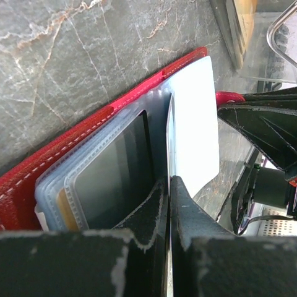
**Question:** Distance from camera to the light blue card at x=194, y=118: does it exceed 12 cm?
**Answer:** yes

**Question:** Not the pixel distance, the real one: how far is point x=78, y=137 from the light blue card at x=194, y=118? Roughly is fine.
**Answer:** 9 cm

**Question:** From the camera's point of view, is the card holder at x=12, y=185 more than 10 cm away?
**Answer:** no

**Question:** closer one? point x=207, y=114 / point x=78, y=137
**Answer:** point x=78, y=137

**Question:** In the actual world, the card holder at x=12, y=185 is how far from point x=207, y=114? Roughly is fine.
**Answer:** 13 cm

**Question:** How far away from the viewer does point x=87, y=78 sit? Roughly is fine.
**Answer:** 10 cm

